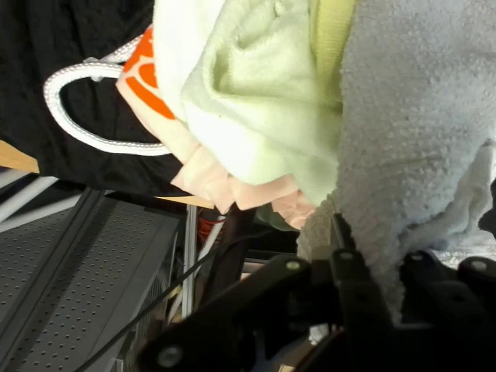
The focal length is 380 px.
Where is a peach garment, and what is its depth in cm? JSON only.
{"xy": [203, 179], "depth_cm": 37.1}
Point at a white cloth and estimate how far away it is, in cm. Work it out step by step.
Pixel: (260, 119)
Edges: (182, 102), (322, 102)
Span in pixels = 322 - 182 = 140 px
Actual span ~ 9.7 cm
Depth = focal length * actual span / span in pixels = 380 * 9.7 / 140 = 26.3 cm
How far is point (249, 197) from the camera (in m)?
0.33
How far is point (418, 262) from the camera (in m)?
0.12
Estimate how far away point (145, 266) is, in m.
1.21
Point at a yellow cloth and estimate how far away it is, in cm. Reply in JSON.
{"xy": [331, 42], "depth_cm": 23.5}
